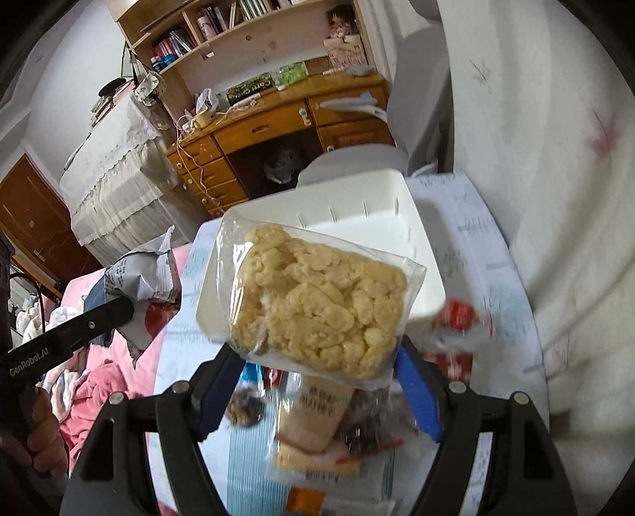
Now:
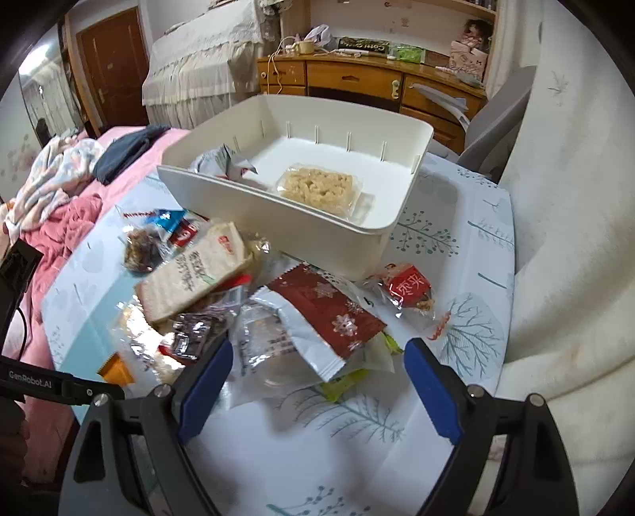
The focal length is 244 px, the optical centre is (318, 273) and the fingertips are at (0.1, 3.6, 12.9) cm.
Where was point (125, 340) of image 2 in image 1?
[294, 475]
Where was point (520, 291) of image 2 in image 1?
[519, 260]
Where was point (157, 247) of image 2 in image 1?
[255, 397]
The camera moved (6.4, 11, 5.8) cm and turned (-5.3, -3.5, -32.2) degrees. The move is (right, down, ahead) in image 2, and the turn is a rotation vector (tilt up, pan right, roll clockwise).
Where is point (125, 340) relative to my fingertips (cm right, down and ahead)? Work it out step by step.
Same point in image 1: (294, 475)
Lens distortion: too large to triangulate
Estimated depth ≈ 18.2 cm
Right of the camera ≈ -19.5 cm
Down from the camera ≈ 6.8 cm
Offset = (right, down, depth) - fingertips = (-19.5, 6.8, 18.2) - (0.1, 3.6, 12.9) = (-19.6, 3.2, 5.3) cm
If I closed now, would that point be between the fingertips? no
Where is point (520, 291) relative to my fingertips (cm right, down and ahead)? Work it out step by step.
Same point in image 1: (519, 260)
Lens distortion: too large to triangulate
Estimated depth ≈ 21.2 cm
Right of the camera ≈ 23.8 cm
Down from the camera ≈ 2.1 cm
Offset = (right, down, depth) - fingertips = (23.8, 2.1, 21.2) - (0.1, 3.6, 12.9) = (23.7, -1.5, 8.3) cm
If I closed now, would that point be between the fingertips? no
